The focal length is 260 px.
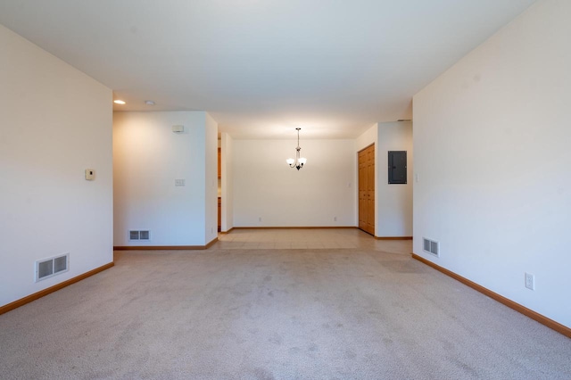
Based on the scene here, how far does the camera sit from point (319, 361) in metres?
1.63

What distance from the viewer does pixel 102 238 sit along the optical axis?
3.62 metres

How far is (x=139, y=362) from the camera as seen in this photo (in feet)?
5.33

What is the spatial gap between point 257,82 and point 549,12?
2857 mm

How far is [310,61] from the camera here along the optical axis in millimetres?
2988

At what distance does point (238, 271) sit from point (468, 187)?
9.76ft

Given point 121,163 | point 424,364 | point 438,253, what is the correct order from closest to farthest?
point 424,364
point 438,253
point 121,163

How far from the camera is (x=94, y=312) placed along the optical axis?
2320 mm

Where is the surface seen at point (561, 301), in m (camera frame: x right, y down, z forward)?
(2.06, 0.84, 1.95)

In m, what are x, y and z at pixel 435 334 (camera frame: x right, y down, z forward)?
(1.11, 1.07, 1.93)

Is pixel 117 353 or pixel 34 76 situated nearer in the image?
pixel 117 353

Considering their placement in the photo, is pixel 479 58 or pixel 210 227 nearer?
pixel 479 58

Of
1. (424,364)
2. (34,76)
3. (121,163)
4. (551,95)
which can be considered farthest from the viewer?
(121,163)

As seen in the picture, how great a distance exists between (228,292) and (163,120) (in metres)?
3.57

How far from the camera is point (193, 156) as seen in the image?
484 cm

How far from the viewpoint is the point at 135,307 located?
95.5 inches

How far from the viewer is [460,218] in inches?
121

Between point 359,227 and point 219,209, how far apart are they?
154 inches

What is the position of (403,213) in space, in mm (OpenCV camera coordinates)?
(2652, 530, 5867)

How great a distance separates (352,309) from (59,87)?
393 cm

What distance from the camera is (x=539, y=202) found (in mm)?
2115

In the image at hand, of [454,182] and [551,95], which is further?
[454,182]

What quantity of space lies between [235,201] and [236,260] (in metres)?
3.66
